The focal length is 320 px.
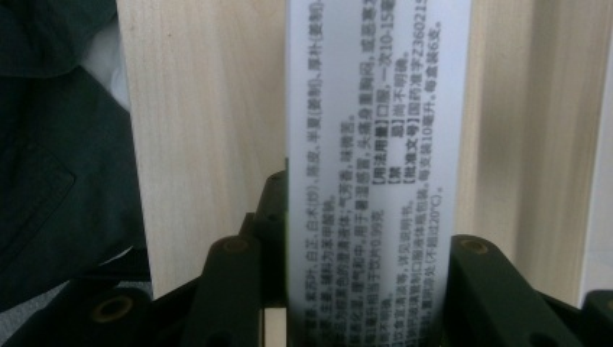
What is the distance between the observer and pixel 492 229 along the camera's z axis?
0.519 feet

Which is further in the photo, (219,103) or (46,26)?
(46,26)

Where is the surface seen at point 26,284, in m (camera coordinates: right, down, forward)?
(-0.200, 0.079, 0.223)

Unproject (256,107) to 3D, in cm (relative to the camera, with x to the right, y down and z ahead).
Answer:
(-2.2, -2.9, 14.1)

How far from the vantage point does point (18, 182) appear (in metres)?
0.197

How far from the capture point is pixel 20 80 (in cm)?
18.3

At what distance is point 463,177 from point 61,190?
0.247m

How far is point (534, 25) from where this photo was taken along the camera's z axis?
0.137 m

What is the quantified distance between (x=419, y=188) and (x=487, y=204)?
115 mm

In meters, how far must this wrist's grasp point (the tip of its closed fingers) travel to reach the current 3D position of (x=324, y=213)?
0.050

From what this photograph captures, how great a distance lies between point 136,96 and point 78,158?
0.107m

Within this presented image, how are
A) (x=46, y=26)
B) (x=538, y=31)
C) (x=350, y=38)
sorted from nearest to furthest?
1. (x=350, y=38)
2. (x=538, y=31)
3. (x=46, y=26)

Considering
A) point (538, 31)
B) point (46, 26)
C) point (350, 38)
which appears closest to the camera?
point (350, 38)

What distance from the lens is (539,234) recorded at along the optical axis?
0.524 ft

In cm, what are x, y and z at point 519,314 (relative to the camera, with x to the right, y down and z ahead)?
(3.8, 2.5, 5.5)

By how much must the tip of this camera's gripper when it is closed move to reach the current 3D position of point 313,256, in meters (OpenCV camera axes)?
(-0.007, 0.011, -0.047)

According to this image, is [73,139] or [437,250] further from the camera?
[73,139]

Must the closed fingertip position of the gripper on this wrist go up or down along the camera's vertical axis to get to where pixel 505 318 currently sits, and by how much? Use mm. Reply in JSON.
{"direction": "down", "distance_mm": 19}

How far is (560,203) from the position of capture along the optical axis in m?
0.156

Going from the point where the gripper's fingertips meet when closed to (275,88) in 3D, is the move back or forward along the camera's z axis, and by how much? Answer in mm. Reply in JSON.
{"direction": "forward", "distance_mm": 27}

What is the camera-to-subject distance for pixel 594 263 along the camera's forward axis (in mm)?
164

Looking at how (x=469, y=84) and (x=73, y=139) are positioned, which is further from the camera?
(x=73, y=139)

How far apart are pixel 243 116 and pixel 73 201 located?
158mm

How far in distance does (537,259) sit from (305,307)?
0.154 metres

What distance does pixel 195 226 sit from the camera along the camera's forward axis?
152 millimetres

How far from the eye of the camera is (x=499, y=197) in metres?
0.154

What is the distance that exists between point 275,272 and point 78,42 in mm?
203
